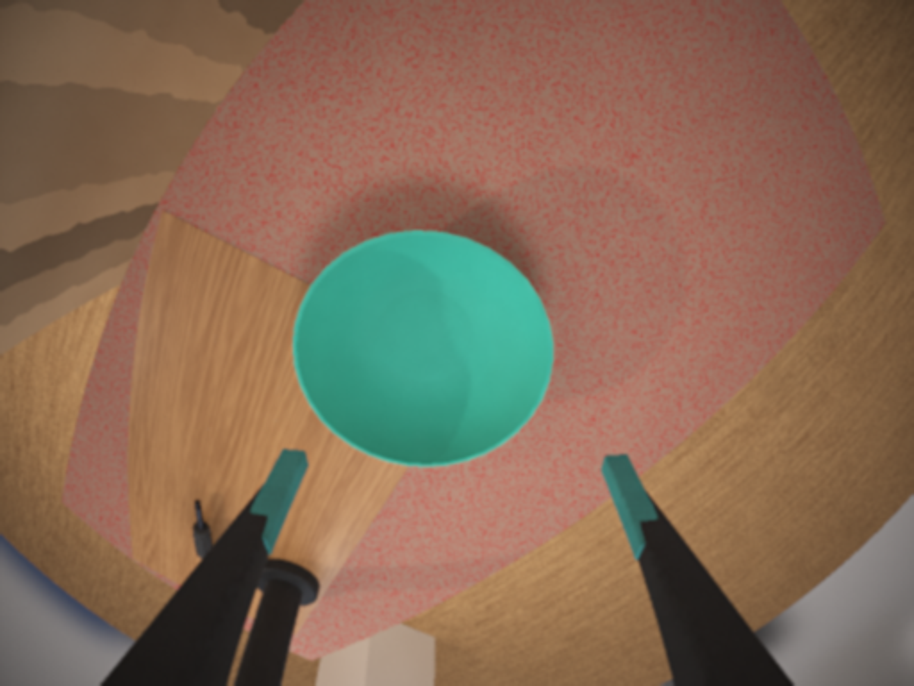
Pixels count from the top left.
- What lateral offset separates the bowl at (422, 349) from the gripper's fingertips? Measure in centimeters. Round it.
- Left: 3 centimeters
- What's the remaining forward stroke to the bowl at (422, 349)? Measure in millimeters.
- 203 millimeters
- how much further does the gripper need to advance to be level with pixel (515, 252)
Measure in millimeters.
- 209 millimeters
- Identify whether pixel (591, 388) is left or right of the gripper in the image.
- Right
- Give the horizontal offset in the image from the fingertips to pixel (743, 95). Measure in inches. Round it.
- Right: 9 inches
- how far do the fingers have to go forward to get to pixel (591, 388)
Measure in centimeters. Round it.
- 21 centimeters
